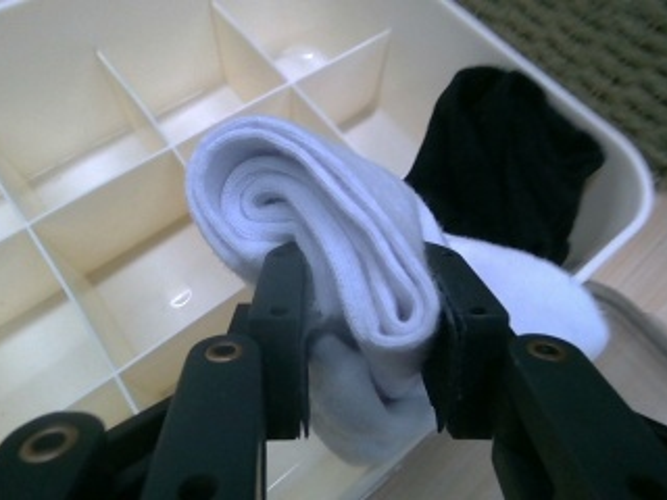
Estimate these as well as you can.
1. Taking the rolled white sock at <334, 251> as the closer one, how much farther is the surface at <597, 113>?
a. 15 centimeters b. 30 centimeters
a
2. Taking the surface at <280, 332> as the closer one, how much farther is the rolled black sock at <505, 157>?
a. 8 centimeters b. 5 centimeters
a
3. depth from camera for the surface at <347, 98>
a. 23 centimeters b. 38 centimeters c. 63 centimeters
a
4. Checking: how far is the surface at <107, 142> from my camera right now?
a. 48 centimeters b. 22 centimeters c. 15 centimeters d. 33 centimeters
b
5. Please report the distance between the lens and the surface at <647, 359>.
a. 20 centimeters b. 38 centimeters
a
